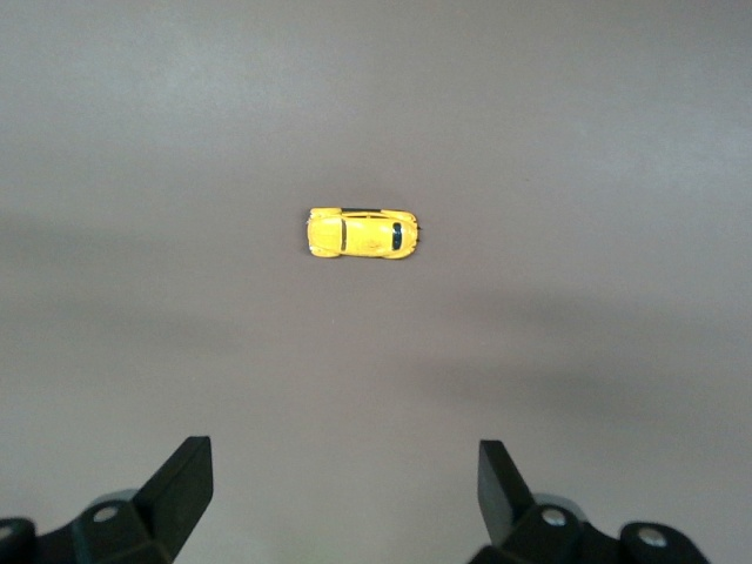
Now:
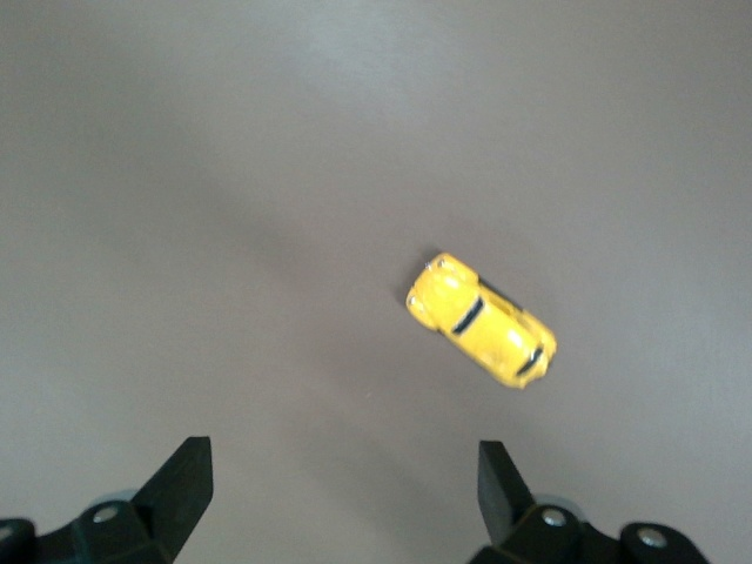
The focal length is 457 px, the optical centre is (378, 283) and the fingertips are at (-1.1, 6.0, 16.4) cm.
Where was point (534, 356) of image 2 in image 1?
[396, 230]
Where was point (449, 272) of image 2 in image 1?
[321, 217]
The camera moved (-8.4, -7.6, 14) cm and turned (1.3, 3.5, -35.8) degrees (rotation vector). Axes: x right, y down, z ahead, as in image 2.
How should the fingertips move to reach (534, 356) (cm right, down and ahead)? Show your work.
In image 1: (396, 230)
Lens distortion: small
Corrected for the turn = (396, 230) rotated by (-1.3, -3.5, 35.8) degrees = (394, 252)
Shift in x = 394 - 534 = -140 px
Pixels from centre = 394 - 378 = 16 px
Depth = (focal length * move right - pixels from centre * move ahead) / shift = (457 * (-8.4) - 16 * 14) / (-140) = (-3838.8 - 224) / (-140) = -4062.8 / (-140) = 29.0 cm
Right of the camera = (x - centre x) * depth / focal length = (534 - 378) * 29.0 / 457 = 9.9 cm
Down from the camera = (y - centre y) * depth / focal length = (356 - 283) * 29.0 / 457 = 4.6 cm
From the fingertips = (right, down, depth) - fingertips = (9.9, 4.6, 29.0) - (-1.1, 6.0, 16.4) = (11.0, -1.4, 12.6) cm
Between the fingers? no
